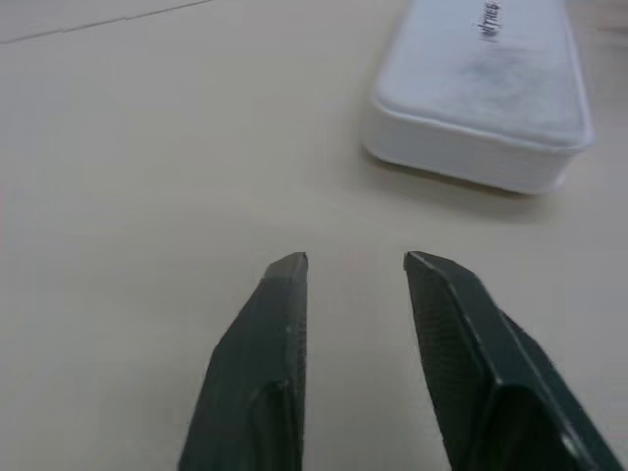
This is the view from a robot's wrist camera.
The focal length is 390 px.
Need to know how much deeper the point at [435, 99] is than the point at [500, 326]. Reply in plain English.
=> The depth of the point at [435, 99] exceeds that of the point at [500, 326] by 0.077 m.
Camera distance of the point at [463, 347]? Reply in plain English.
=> The camera sees the point at [463, 347] at a depth of 0.064 m.
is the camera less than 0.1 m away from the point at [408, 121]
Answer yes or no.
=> No.
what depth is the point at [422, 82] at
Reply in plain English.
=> The distance from the camera to the point at [422, 82] comes out to 0.146 m.
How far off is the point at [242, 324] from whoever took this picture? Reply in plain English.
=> The scene depth at the point at [242, 324] is 0.068 m.
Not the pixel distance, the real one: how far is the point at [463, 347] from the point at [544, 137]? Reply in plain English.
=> The Euclidean distance from the point at [463, 347] to the point at [544, 137] measures 0.103 m.
